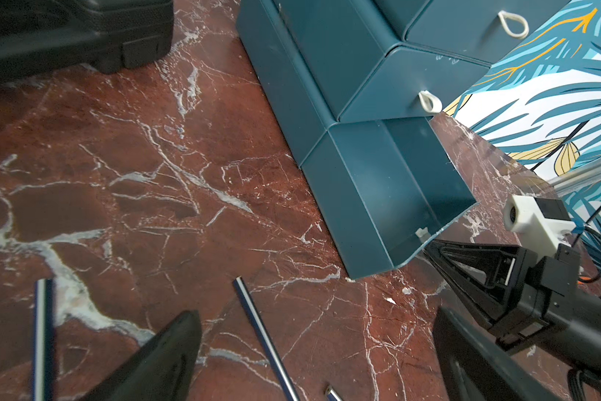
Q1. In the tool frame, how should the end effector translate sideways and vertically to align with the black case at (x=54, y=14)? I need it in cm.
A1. 18.6cm to the left, 10.7cm up.

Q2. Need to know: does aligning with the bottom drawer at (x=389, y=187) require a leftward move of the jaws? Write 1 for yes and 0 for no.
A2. 0

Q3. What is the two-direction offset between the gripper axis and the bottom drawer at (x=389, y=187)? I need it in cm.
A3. 9.5cm to the right, 6.7cm down.

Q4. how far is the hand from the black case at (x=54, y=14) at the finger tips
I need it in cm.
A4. 25.8cm.

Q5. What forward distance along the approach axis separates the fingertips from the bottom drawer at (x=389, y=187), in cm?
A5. Approximately 22.2cm.

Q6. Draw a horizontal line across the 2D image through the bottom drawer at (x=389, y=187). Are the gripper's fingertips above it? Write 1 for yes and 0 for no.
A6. 0.

